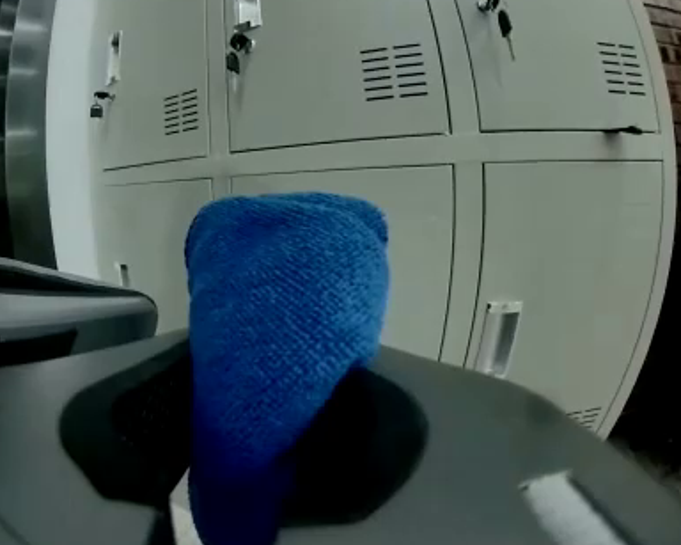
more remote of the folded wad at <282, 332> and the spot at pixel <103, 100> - The spot at pixel <103, 100>.
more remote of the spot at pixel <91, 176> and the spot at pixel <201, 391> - The spot at pixel <91, 176>.
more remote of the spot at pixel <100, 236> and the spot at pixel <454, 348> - The spot at pixel <100, 236>.
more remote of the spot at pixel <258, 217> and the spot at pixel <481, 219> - The spot at pixel <481, 219>.
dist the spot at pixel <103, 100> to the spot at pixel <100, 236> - 11 inches.
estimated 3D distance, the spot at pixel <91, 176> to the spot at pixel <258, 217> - 21 inches.
